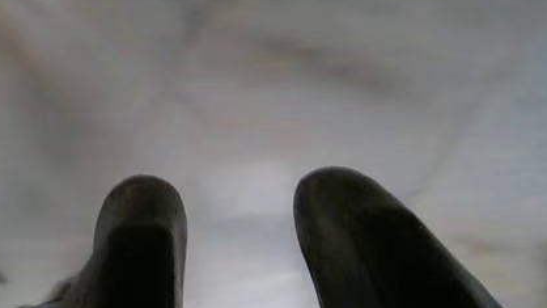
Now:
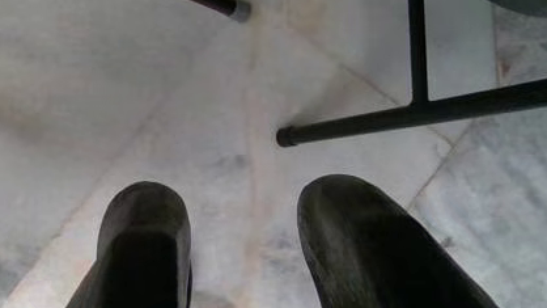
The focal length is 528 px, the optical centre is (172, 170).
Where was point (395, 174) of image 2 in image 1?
[173, 151]
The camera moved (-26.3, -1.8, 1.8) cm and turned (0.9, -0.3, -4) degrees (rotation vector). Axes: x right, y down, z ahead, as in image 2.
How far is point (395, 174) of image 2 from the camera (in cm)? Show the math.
Match in image 1: (173, 151)
Lens distortion: small
Without the rotation = (173, 151) rotated by (-0.9, 0.3, 4) degrees = (177, 160)
Disparity in x = 177 - 395 = -218 px
Pixels from centre = 177 - 172 = 5 px
Depth = (focal length * move right - pixels from centre * move ahead) / disparity = (528 * (-26.3) - 5 * 1.8) / (-218) = (-13886.4 - 9) / (-218) = -13895.4 / (-218) = 63.7 cm
